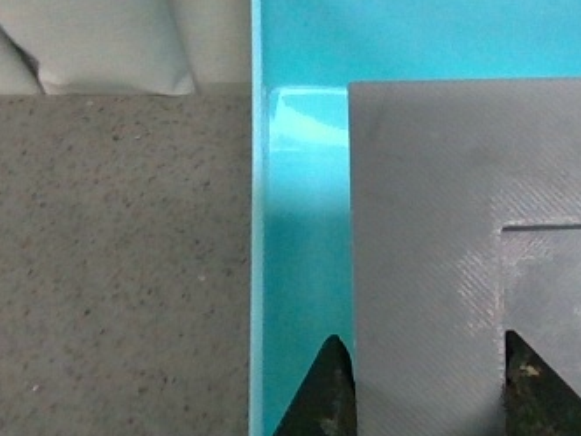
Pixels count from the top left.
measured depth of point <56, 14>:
31.2 centimetres
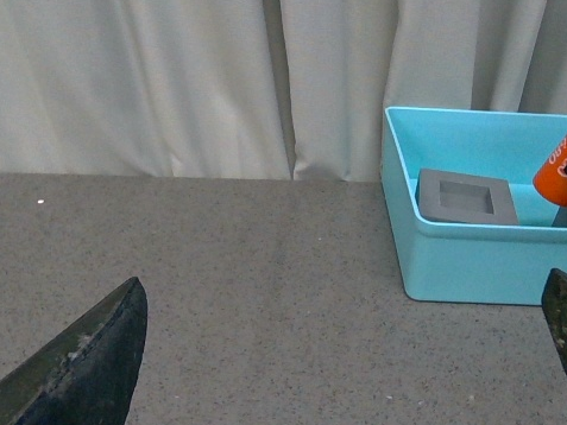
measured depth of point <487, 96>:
59.5 centimetres
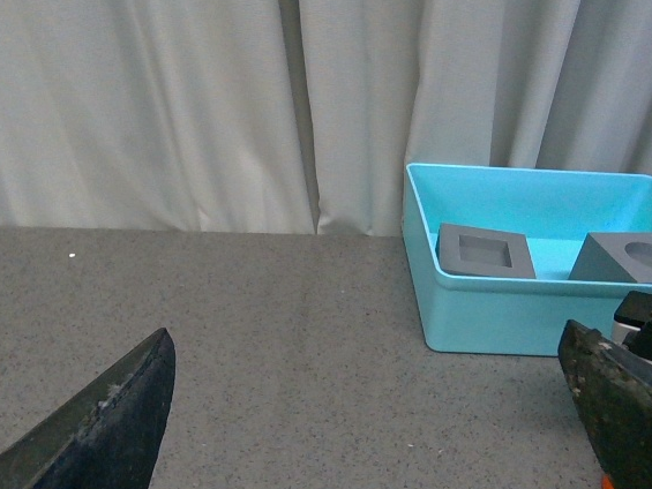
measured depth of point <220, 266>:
57.0 centimetres
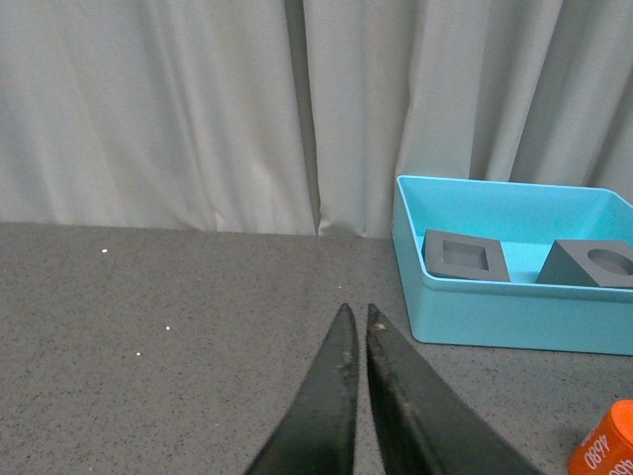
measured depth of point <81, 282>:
51.0 centimetres
